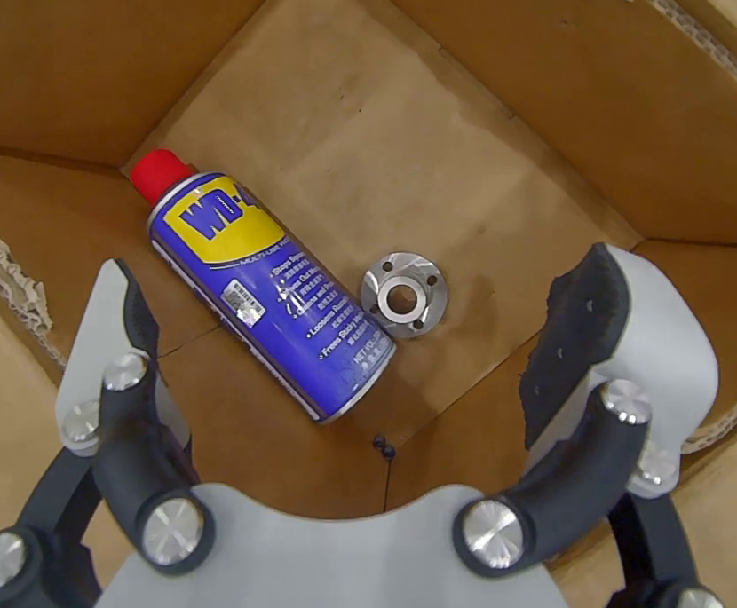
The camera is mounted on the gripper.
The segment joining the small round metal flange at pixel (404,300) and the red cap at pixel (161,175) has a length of 6.6 in.
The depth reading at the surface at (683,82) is 5.0 in.
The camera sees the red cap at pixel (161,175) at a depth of 9.6 in.
